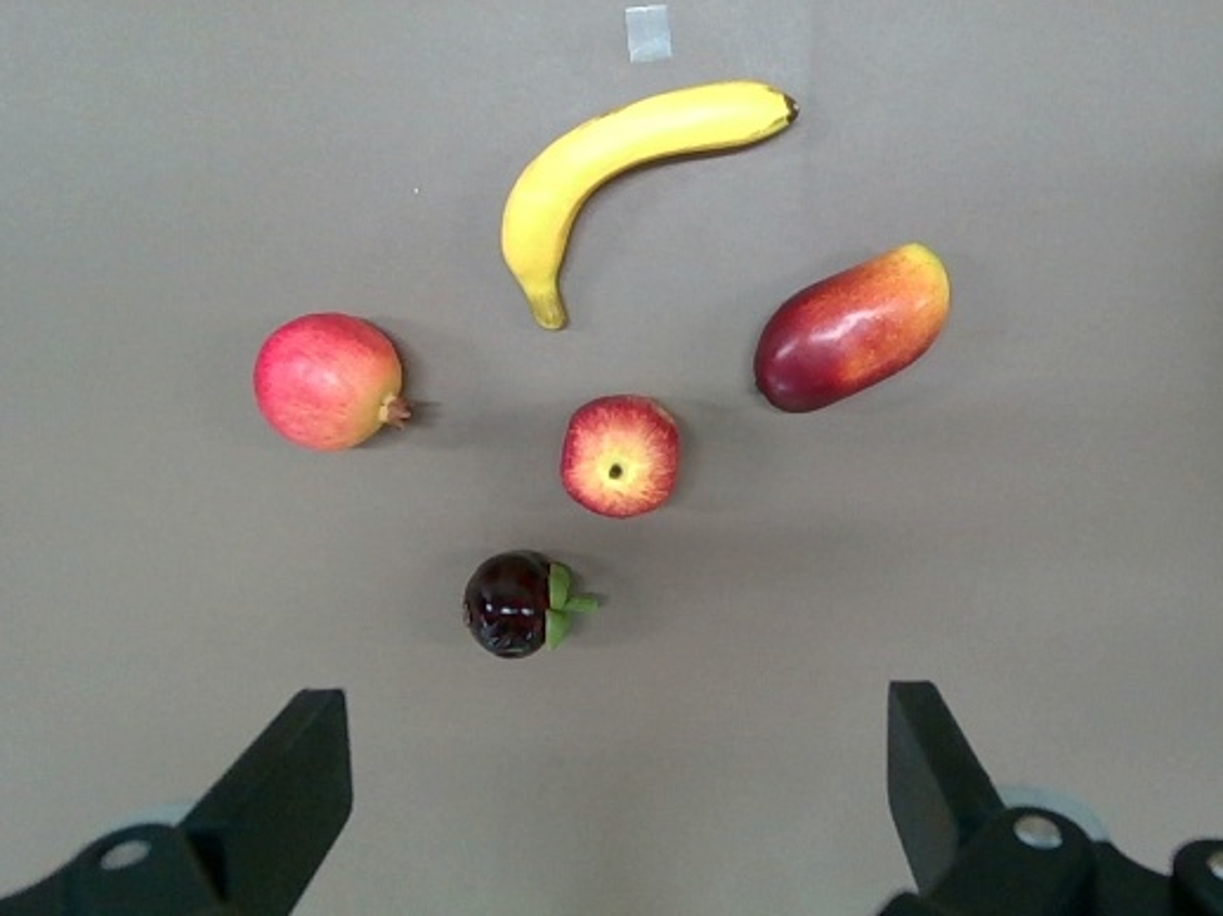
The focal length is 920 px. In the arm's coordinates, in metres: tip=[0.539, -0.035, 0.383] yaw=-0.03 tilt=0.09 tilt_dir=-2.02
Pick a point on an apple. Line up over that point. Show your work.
Apple: pixel (619, 461)
Spot straight below the gripper: (689, 350)
Gap right in the image ≈ -0.038 m
Gap up in the image ≈ -0.050 m
Image right, in the arm's axes = (cos(yaw), sin(yaw)) = (cos(-0.03), sin(-0.03)) = (1.000, -0.030)
Image up, in the arm's axes = (-sin(yaw), cos(yaw)) = (0.030, 1.000)
Move = gap right × image right + gap up × image up = -0.038 × (1.000, -0.030) + (-0.050) × (0.030, 1.000) = (-0.040, -0.049) m
New position = tip + move = (0.539, -0.035) + (-0.040, -0.049) = (0.499, -0.084) m
Length of the move = √((-0.040)² + (-0.049)²) = 0.063 m
Lined up already (within 0.02 m)? 0.063 ≥ 0.02, so no
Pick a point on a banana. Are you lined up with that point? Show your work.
Banana: pixel (718, 114)
Spot straight below the gripper: (689, 350)
Gap right in the image ≈ 0.020 m
Gap up in the image ≈ 0.135 m
Image right, in the arm's axes = (cos(yaw), sin(yaw)) = (cos(-0.03), sin(-0.03)) = (1.000, -0.030)
Image up, in the arm's axes = (-sin(yaw), cos(yaw)) = (0.030, 1.000)
Move = gap right × image right + gap up × image up = 0.020 × (1.000, -0.030) + 0.135 × (0.030, 1.000) = (0.024, 0.134) m
New position = tip + move = (0.539, -0.035) + (0.024, 0.134) = (0.563, 0.099) m
Length of the move = √(0.024² + 0.134²) = 0.136 m
Lined up (within 0.02 m)? 0.136 ≥ 0.02, so no
